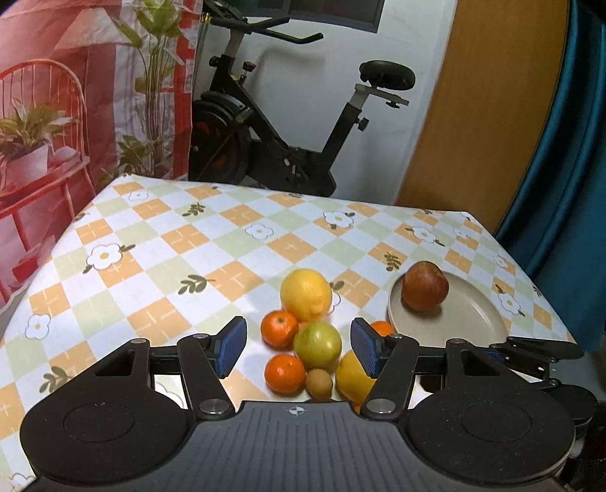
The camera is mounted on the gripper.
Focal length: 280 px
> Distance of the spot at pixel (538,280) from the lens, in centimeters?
51.3 cm
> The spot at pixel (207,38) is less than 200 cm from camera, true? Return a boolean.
true
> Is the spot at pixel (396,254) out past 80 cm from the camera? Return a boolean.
false
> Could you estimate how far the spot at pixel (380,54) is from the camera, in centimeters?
96.3 cm
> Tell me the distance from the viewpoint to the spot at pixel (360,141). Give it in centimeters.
123.0 cm
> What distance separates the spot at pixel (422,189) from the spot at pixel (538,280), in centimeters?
39.9 cm
